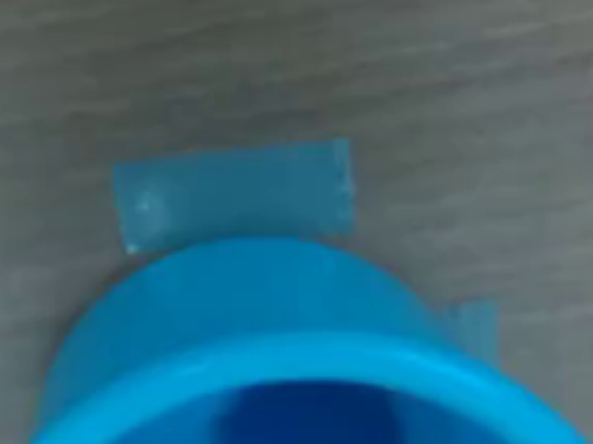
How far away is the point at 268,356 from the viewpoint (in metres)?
0.167

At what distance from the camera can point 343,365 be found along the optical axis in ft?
0.551

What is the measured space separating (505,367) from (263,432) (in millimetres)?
49

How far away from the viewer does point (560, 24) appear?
237mm

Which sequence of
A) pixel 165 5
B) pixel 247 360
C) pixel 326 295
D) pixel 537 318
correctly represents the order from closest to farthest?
pixel 247 360
pixel 326 295
pixel 165 5
pixel 537 318

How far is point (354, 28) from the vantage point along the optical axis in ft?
0.761

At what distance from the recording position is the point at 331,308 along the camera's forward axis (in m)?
0.188

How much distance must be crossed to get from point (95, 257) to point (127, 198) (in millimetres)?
13

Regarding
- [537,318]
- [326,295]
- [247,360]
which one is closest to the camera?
[247,360]

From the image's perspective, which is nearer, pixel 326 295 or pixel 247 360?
pixel 247 360

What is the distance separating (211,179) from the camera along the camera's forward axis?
0.237m

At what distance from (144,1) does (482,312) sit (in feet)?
0.287

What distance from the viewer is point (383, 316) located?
18.9 cm

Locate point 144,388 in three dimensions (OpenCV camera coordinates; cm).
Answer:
(-2.0, 2.2, 16.7)

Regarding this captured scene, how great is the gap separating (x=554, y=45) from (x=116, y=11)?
7.9 cm

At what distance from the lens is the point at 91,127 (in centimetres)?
23.1

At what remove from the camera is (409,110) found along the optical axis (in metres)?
0.238

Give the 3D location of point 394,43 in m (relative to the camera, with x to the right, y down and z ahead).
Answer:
(0.017, -0.032, 0.234)

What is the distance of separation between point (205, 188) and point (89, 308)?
31mm

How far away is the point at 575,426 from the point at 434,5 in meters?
0.088

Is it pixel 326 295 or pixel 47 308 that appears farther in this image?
pixel 47 308

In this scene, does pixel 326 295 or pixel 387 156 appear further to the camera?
pixel 387 156

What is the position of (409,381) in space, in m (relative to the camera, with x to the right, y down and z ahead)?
(0.014, 0.021, 0.170)
